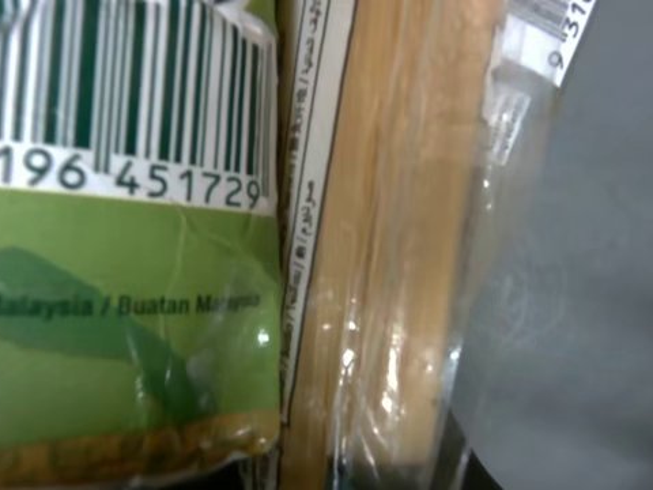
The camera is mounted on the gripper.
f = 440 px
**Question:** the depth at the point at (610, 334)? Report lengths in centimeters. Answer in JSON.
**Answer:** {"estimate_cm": 11.2}

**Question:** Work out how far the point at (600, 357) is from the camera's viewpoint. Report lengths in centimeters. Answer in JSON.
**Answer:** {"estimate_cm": 11.3}

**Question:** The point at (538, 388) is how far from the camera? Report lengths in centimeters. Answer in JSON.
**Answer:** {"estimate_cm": 11.4}

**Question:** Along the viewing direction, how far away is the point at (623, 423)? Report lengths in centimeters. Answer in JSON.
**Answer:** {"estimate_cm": 11.5}

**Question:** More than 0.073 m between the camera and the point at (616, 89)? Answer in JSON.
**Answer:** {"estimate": true}

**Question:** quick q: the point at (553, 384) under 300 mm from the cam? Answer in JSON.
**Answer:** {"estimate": true}

